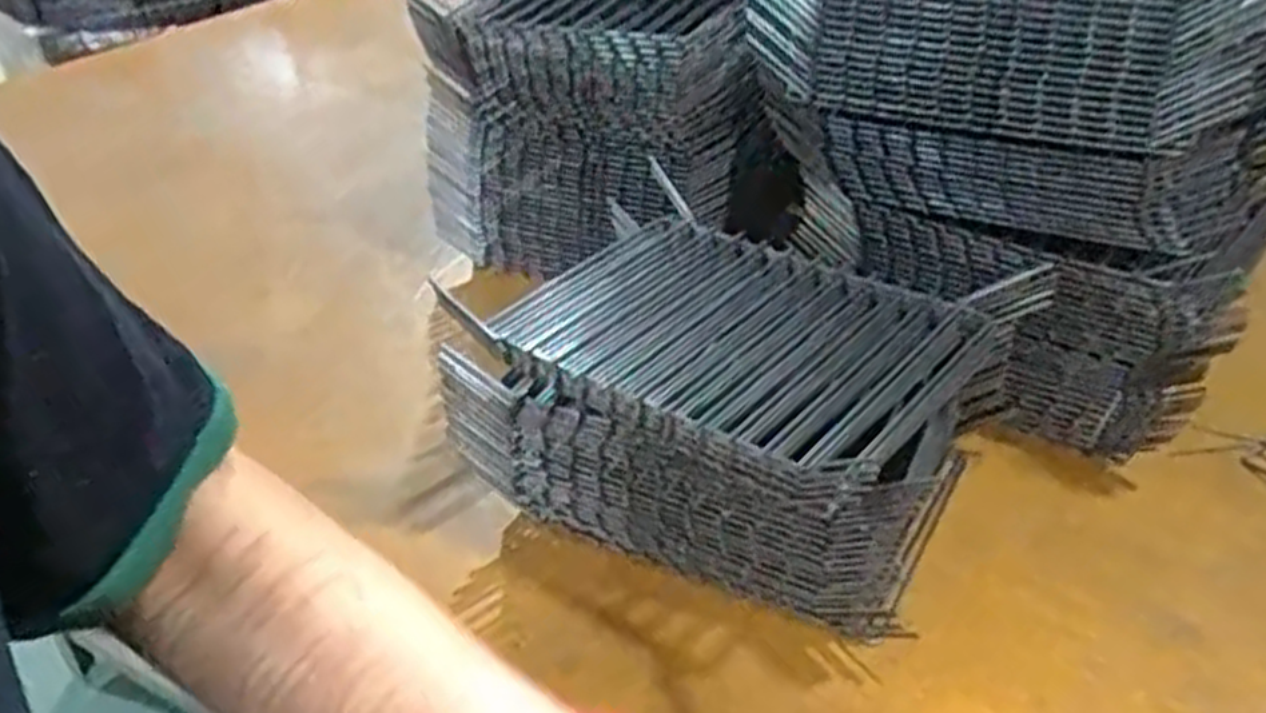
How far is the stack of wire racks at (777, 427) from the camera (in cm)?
66.3
